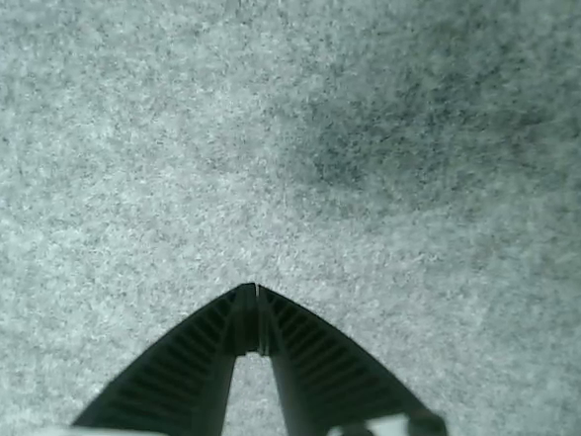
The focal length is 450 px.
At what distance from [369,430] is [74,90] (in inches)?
5.86

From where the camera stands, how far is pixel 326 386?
0.09m

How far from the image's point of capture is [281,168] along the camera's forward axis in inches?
6.51

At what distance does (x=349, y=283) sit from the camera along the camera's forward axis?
177 millimetres

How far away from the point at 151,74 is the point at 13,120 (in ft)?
0.18

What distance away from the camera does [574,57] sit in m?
0.15

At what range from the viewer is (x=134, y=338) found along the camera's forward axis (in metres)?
0.19

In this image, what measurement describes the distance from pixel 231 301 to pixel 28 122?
10.7 centimetres

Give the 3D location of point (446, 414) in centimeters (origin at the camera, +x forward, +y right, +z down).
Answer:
(19.0, 6.6, 8.3)

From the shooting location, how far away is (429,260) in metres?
0.17

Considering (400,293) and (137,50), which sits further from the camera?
(400,293)

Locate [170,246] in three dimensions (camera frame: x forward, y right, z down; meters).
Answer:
(0.176, -0.048, 0.011)

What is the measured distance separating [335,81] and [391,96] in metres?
0.02

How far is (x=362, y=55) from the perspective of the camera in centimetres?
15.3

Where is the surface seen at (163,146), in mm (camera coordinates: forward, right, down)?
(165, -47, -26)

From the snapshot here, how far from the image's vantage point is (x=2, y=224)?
0.18 meters

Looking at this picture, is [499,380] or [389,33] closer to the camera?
[389,33]

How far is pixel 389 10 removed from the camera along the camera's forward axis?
0.489 feet

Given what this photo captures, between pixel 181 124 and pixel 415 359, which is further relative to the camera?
pixel 415 359

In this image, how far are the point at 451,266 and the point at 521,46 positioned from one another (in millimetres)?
80

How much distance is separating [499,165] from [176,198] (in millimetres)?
120
